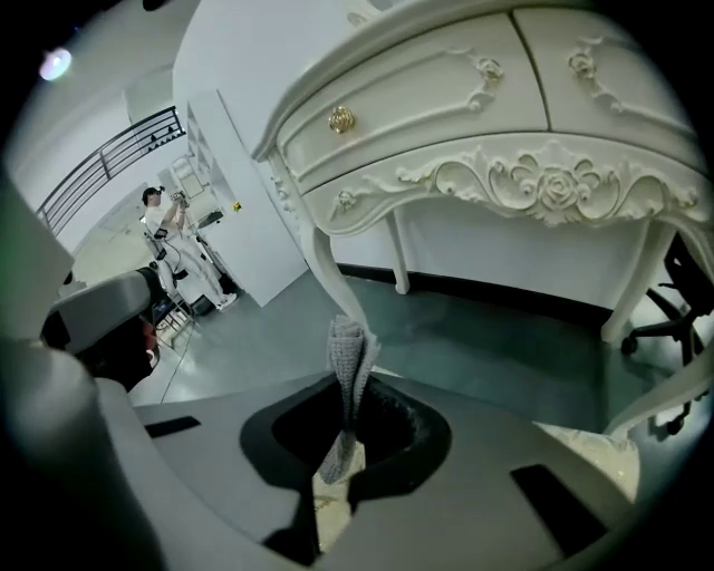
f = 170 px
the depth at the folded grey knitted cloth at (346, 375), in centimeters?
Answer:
roughly 9.7cm
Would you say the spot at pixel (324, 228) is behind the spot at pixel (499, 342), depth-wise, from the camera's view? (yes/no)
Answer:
no
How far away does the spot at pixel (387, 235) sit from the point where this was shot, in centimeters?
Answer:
roughly 66.0cm
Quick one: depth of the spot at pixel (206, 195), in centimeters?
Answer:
roughly 149.8cm
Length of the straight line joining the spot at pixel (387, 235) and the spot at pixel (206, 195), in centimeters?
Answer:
roughly 227.3cm
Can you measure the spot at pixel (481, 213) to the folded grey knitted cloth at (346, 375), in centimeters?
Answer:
roughly 63.4cm
